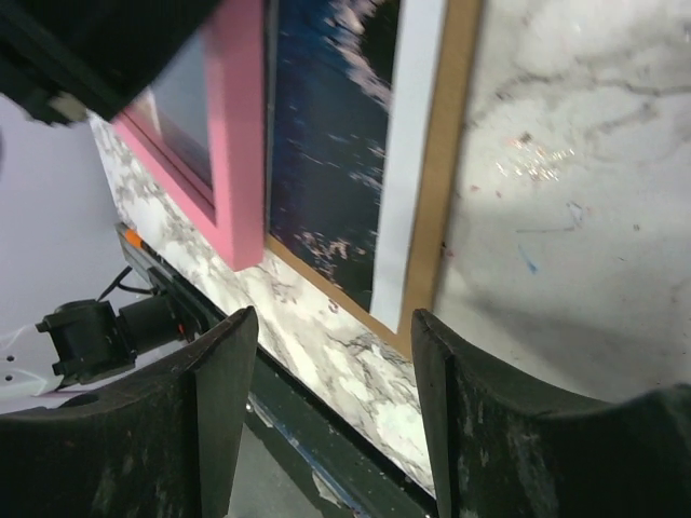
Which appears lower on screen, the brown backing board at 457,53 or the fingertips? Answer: The fingertips.
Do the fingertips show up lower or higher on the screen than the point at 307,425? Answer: Higher.
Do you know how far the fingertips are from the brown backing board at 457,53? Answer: 93 millimeters.
